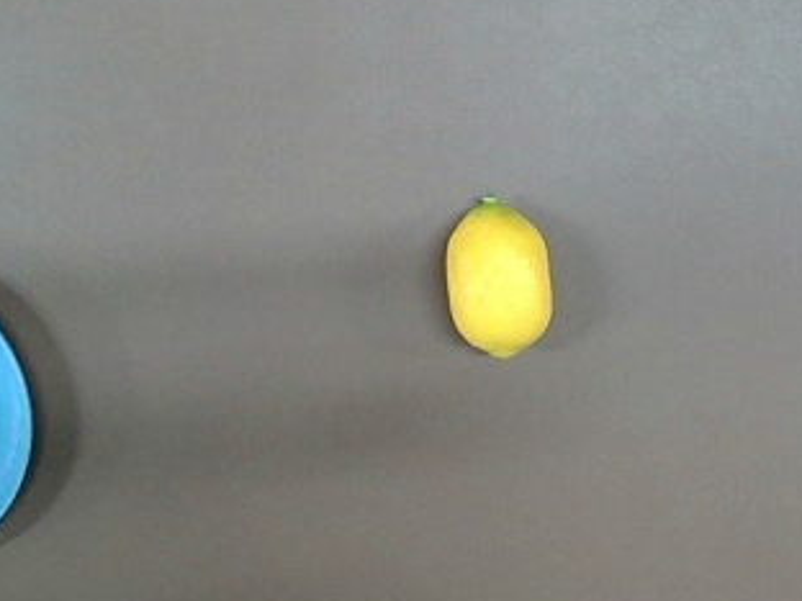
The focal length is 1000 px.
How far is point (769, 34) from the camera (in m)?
0.584
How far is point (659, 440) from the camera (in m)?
0.622
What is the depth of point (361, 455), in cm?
62.3
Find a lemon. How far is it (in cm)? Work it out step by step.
Location: (497, 265)
Endpoints: (499, 201), (499, 358)
Size in the image = 358 - 201 = 157 px
Real size ≈ 8.9 cm
Depth = focal length × real size / size in the image = 1000 × 8.9 / 157 = 56.7 cm
